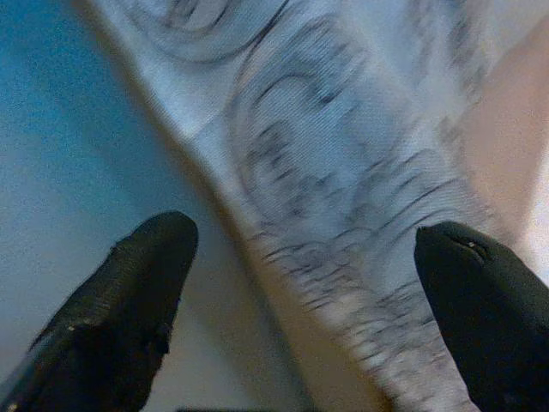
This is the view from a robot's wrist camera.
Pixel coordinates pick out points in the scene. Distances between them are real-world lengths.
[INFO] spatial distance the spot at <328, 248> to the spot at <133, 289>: 11 centimetres
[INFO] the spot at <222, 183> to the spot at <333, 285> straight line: 7 centimetres
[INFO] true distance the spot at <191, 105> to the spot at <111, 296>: 11 centimetres
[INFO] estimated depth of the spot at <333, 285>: 17 centimetres
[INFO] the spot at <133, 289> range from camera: 7 centimetres
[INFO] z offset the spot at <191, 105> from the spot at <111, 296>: 9 centimetres
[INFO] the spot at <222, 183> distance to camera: 16 centimetres
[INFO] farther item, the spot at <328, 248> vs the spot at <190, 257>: the spot at <328, 248>
